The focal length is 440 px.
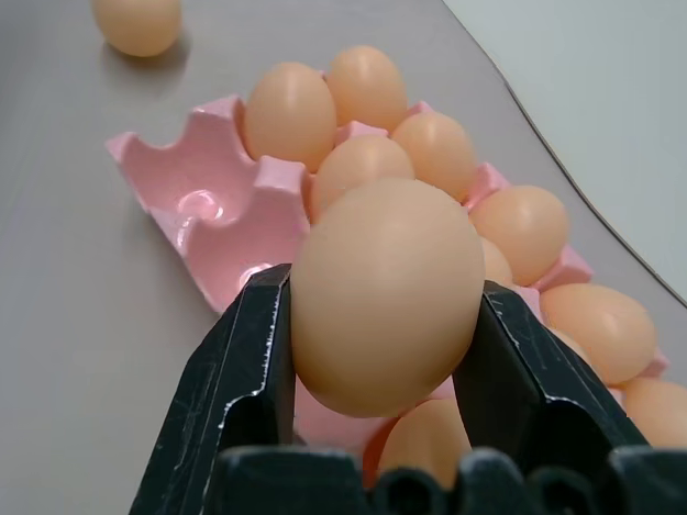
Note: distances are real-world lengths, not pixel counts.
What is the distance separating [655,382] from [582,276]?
4.7 cm

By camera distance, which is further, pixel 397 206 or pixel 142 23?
pixel 142 23

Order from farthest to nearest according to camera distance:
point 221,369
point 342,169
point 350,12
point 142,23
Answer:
point 350,12 → point 142,23 → point 342,169 → point 221,369

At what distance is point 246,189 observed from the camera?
172 millimetres

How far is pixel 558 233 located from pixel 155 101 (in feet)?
0.63

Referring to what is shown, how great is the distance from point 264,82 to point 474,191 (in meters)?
0.10

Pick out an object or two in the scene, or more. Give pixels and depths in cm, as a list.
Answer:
- egg [386, 293]: 7.3 cm

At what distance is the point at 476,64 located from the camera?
304 millimetres

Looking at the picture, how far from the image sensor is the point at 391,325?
73 millimetres

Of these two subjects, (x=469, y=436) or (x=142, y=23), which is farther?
(x=142, y=23)

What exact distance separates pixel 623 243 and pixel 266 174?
8.25 inches

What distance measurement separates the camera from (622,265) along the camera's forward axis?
240mm

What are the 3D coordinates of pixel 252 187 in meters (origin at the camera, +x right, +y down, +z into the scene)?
(-0.034, -0.026, 0.161)

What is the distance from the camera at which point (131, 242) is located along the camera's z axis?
0.17 metres

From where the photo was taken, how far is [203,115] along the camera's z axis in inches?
6.82

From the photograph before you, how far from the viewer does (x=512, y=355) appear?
68mm

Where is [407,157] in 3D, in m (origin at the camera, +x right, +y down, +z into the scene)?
(0.025, -0.039, 0.170)

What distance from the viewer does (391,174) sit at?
0.531 feet
